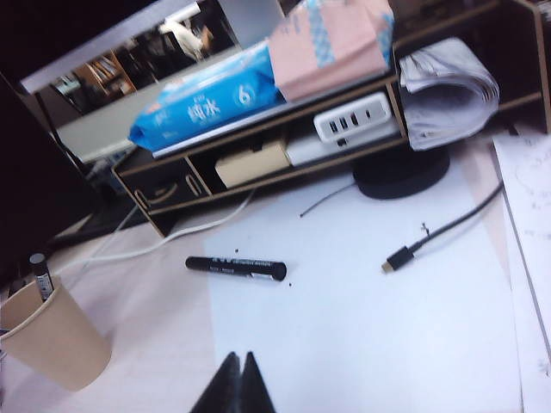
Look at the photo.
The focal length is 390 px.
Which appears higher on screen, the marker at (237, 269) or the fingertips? the marker at (237, 269)
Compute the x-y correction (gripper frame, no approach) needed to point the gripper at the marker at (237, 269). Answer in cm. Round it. left: 4, down: 18
